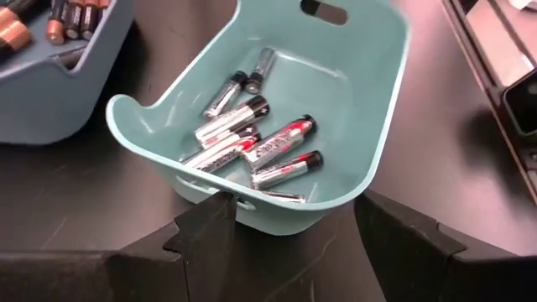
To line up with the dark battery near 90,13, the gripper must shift left.
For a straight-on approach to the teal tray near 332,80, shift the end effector 0.036 meters to the right and 0.037 meters up.
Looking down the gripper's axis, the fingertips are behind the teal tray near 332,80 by 0.118 meters.
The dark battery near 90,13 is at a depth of 0.201 meters.
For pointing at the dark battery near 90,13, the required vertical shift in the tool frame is up.
